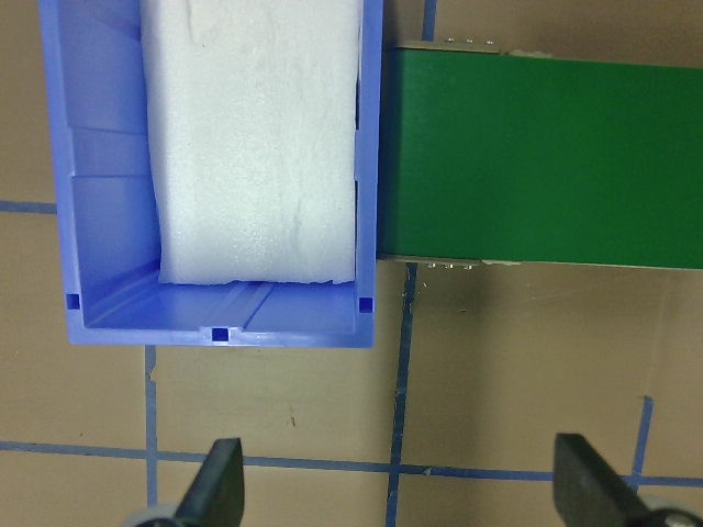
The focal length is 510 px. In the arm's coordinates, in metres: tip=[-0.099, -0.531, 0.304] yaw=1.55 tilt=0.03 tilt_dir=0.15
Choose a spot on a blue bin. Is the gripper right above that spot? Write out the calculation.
Blue bin: at (118, 304)
Going straight down, the gripper lands at: (373, 314)
Offset right in the image ≈ -0.185 m
Offset up in the image ≈ 0.001 m
Image right, in the arm's axes = (cos(yaw), sin(yaw)) = (cos(1.55), sin(1.55)) = (0.021, 1.000)
Image up, in the arm's axes = (-sin(yaw), cos(yaw)) = (-1.000, 0.021)
Move = offset right × image right + offset up × image up = -0.185 × (0.021, 1.000) + 0.001 × (-1.000, 0.021) = (-0.005, -0.185) m
New position = tip + move = (-0.099, -0.531) + (-0.005, -0.185) = (-0.104, -0.716) m
Distance to move = √((-0.005)² + (-0.185)²) = 0.185 m
Lined up (within 0.02 m)? 0.185 ≥ 0.02, so no
